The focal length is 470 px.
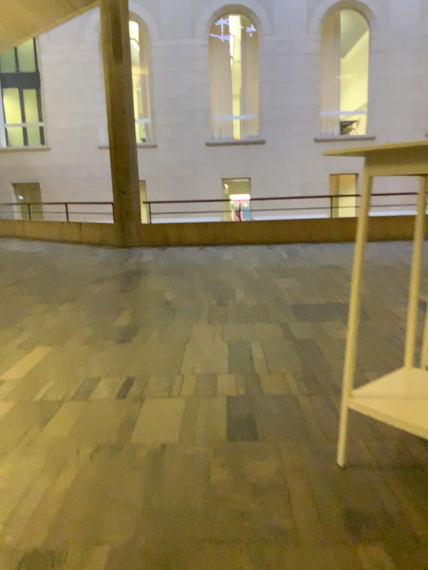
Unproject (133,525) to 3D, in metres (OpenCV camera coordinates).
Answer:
(-0.26, 0.80, 1.54)

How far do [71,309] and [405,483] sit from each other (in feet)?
11.3

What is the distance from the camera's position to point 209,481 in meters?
1.76

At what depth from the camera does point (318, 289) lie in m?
4.94

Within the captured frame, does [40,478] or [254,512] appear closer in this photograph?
[254,512]

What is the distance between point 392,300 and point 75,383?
9.13 ft

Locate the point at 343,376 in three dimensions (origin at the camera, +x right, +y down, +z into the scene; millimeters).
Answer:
(482, 362, 1749)

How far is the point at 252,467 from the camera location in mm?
1831

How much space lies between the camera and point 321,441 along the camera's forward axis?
2.01 meters

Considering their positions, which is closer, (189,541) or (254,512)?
(189,541)

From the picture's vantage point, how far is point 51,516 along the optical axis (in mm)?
1589

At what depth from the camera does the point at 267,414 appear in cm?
227

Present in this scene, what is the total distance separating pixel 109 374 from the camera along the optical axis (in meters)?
2.84

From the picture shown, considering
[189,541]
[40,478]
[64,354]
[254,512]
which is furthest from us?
[64,354]

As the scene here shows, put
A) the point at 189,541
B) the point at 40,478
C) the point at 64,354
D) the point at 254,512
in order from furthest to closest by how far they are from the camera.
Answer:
the point at 64,354 → the point at 40,478 → the point at 254,512 → the point at 189,541

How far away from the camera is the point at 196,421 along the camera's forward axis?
2.23 m

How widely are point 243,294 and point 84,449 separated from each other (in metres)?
3.02

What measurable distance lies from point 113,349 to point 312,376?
4.54 ft

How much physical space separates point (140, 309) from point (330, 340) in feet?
6.05

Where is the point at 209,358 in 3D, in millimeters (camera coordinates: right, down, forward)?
(-23, 514, 3041)

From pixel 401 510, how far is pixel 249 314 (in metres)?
2.57

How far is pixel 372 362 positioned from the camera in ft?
9.51
